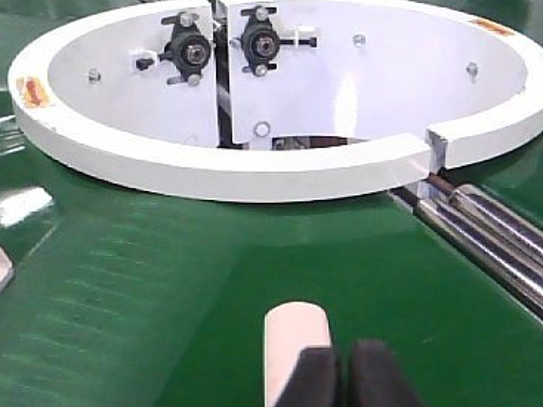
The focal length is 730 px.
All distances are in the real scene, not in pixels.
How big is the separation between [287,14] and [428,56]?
225 mm

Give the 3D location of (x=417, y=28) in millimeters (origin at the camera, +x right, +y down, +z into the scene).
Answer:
(218, -260, 1079)

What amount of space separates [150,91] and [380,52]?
1.155ft

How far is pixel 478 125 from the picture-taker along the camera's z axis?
2.323 feet

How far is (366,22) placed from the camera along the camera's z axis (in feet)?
3.67

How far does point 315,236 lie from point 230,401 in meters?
0.19

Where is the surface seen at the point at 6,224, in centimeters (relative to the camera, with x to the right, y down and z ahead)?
(-21.6, 1.7, 62.7)

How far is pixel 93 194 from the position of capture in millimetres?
668

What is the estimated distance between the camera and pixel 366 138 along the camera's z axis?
1167 mm

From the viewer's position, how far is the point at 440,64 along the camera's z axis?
1.06 metres

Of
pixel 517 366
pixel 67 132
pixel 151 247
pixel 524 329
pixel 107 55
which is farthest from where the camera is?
pixel 107 55

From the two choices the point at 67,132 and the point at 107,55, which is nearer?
the point at 67,132

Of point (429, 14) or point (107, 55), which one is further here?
point (429, 14)

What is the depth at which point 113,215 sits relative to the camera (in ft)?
2.09

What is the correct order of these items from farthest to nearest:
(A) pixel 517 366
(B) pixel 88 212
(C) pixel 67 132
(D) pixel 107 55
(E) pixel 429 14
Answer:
(E) pixel 429 14 > (D) pixel 107 55 > (C) pixel 67 132 > (B) pixel 88 212 > (A) pixel 517 366

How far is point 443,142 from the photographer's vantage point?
68.1cm

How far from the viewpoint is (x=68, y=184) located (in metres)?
0.68

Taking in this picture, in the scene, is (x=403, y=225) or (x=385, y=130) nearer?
(x=403, y=225)

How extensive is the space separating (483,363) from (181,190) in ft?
1.00

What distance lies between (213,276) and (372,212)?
6.35 inches

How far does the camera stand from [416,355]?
479mm

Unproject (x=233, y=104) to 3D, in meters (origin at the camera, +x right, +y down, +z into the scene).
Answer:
(-0.059, -0.156, 1.164)

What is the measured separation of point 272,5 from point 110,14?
246 mm
